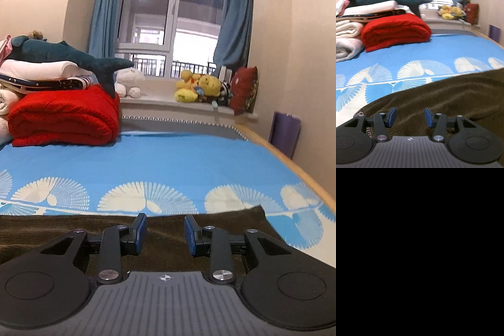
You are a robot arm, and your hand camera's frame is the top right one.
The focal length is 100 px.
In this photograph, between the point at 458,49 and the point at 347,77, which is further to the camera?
the point at 458,49

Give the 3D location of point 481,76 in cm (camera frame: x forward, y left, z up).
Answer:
(38.7, -29.3, 3.5)

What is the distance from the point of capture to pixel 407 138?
0.059 meters

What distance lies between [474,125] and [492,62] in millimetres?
724

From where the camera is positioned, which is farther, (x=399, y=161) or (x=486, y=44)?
(x=486, y=44)

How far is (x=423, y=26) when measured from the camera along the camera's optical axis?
2.230 ft

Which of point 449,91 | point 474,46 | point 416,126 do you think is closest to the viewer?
point 416,126

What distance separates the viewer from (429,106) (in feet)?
1.062

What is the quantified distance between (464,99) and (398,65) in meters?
0.393

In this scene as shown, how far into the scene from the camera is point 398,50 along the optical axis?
0.681 meters

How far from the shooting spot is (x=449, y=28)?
117.4 cm

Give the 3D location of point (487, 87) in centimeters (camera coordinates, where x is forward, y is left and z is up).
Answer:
(36.0, -30.9, -1.3)

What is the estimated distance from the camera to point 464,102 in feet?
1.044

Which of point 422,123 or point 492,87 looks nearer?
point 422,123

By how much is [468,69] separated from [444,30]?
860 millimetres

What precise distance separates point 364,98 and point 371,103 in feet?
0.283

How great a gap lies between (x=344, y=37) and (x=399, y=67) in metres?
0.624

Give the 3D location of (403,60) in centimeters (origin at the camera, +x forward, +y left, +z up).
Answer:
(57.2, 10.0, 14.5)

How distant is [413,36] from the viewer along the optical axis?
0.716 meters

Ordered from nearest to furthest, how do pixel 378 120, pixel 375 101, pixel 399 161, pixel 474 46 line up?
pixel 399 161, pixel 378 120, pixel 375 101, pixel 474 46

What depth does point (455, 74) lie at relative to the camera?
465 mm

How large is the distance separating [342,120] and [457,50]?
0.818 meters

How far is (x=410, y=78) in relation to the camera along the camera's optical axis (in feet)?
1.485
